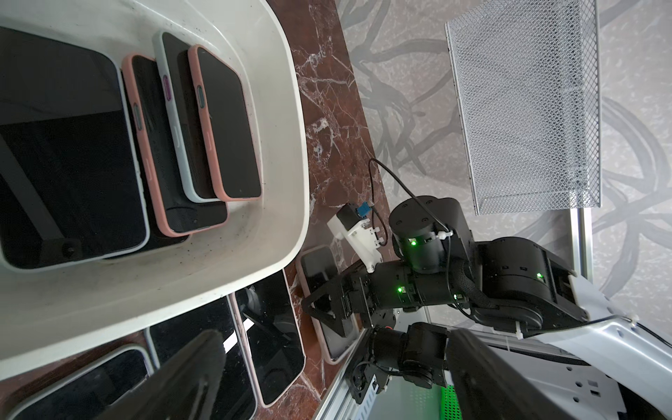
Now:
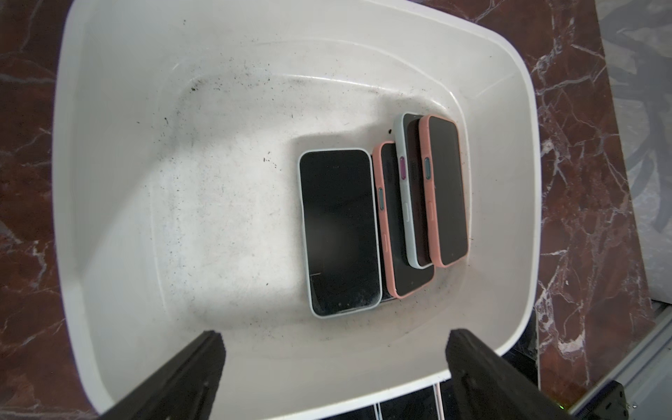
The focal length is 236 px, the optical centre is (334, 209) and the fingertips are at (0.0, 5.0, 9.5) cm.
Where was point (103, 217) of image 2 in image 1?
out of view
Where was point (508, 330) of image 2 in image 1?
[290, 247]
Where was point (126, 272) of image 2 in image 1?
out of view
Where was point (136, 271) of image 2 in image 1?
out of view
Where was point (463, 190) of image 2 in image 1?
[252, 139]
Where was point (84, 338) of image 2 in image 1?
out of view
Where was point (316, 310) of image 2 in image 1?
[15, 261]
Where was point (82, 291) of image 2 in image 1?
out of view
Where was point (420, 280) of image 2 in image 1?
[209, 222]
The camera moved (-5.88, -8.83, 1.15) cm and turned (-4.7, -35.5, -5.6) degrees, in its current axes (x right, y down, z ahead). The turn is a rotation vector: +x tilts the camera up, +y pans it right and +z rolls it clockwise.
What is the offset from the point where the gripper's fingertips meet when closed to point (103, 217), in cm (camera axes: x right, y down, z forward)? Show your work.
In image 1: out of view, so can't triangulate
Estimated depth ≈ 15.3 cm
Right of the camera = (x - centre x) · depth / focal length = (103 - 334) · 15.3 / 236 = -15.0 cm
Down from the camera = (y - centre y) · depth / focal length = (217 - 209) · 15.3 / 236 = 0.5 cm
Offset = (right, down, depth) - fingertips = (-15.0, 0.5, 15.3) - (0.0, 5.0, 9.5) = (-15.0, -4.5, 5.8) cm
Between the fingers? no
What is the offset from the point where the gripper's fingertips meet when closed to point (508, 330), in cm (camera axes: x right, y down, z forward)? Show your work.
In image 1: (290, 247)
Lens distortion: small
Without the rotation = (290, 247) rotated by (4.7, 35.5, 5.6) degrees = (440, 232)
Disparity in y = 232 - 330 = -98 px
Pixels from centre = 232 - 209 = 23 px
Depth = (focal length · move down - pixels from centre · move ahead) / disparity = (236 · (-8.83) - 23 · 1.15) / (-98) = (-2083.88 - 26.45) / (-98) = -2110.33 / (-98) = 21.5 cm
Right of the camera ≈ 15.9 cm
Down from the camera ≈ 10.4 cm
Offset = (right, down, depth) - fingertips = (15.9, 10.4, 21.5) - (0.0, 5.0, 9.5) = (15.9, 5.4, 12.0) cm
Between the fingers? no
